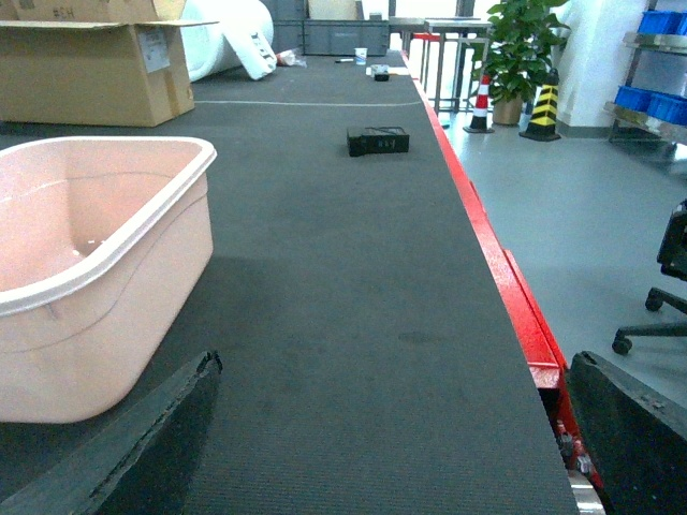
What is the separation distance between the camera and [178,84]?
1.26m

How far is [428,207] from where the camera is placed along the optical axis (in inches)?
27.75

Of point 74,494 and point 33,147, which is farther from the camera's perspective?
point 33,147

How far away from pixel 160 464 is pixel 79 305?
0.24m

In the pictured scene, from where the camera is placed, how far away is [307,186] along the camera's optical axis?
78.6 centimetres

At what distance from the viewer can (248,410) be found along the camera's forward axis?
351 millimetres

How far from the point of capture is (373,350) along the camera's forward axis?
410mm

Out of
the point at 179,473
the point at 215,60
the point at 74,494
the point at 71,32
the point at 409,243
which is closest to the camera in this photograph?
the point at 74,494

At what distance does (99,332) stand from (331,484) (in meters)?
0.19

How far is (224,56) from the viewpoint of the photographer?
1.86 m

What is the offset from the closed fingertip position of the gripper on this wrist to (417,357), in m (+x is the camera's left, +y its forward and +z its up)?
(-0.052, 0.300, -0.062)

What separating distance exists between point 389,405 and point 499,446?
0.09 m

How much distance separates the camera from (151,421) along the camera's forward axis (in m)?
0.08

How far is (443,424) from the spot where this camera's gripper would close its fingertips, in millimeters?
266

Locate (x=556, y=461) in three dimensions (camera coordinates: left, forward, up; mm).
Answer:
(-149, 310, -141)

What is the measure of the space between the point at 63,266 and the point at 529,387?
535 millimetres

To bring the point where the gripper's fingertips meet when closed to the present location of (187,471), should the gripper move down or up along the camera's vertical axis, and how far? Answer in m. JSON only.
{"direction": "down", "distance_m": 0.019}

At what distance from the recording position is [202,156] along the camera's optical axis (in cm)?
44.8

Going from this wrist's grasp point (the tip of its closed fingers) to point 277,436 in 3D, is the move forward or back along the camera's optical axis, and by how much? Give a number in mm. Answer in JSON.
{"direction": "forward", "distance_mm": 229}

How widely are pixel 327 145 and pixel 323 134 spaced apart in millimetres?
92

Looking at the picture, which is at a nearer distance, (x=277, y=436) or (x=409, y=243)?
(x=277, y=436)

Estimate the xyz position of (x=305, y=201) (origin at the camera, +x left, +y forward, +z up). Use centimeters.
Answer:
(7.7, 73.1, 11.1)

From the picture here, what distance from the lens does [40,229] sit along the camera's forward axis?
49.4cm

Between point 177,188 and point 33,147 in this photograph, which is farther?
point 33,147

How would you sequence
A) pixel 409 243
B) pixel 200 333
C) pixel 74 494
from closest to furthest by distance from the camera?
pixel 74 494 → pixel 200 333 → pixel 409 243

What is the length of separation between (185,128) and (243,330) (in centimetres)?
90.0

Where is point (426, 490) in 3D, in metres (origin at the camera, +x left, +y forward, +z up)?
(-0.052, 0.293, -0.153)
